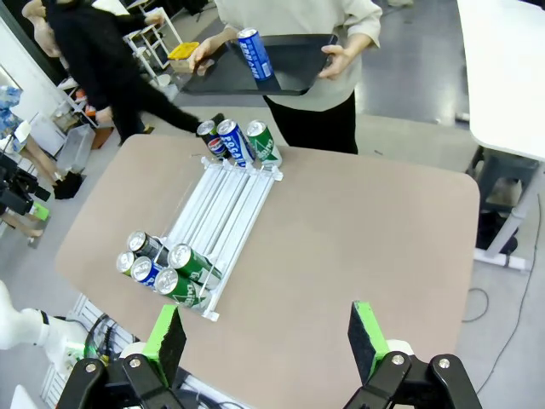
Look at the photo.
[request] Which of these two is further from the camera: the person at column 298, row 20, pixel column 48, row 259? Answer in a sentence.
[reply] In terms of distance to the camera, between the person at column 298, row 20 and pixel column 48, row 259 the larger belongs to pixel column 48, row 259.
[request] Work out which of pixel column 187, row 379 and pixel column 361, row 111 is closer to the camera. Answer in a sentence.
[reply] Comparing how far pixel column 187, row 379 and pixel column 361, row 111 are from the camera, the nearer is pixel column 187, row 379.
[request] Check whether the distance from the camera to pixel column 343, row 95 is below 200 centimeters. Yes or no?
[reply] yes
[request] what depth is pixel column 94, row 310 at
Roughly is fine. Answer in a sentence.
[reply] Pixel column 94, row 310 appears at a camera distance of 90 centimeters.
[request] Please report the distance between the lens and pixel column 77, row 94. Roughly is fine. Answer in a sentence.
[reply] From the lens, pixel column 77, row 94 is about 292 centimeters away.
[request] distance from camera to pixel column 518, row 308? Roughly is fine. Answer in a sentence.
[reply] Pixel column 518, row 308 sits 111 centimeters from the camera.
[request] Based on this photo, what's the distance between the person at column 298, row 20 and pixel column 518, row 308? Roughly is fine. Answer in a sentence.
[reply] The distance of the person at column 298, row 20 from pixel column 518, row 308 is about 155 centimeters.
